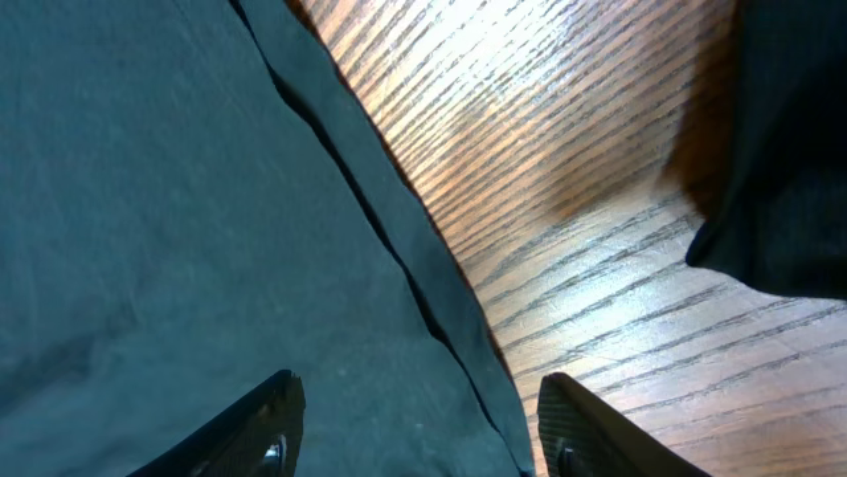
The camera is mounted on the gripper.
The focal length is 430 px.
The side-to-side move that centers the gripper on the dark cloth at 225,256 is 8.0 cm to the left.
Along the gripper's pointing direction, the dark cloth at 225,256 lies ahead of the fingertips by 8.3 cm.
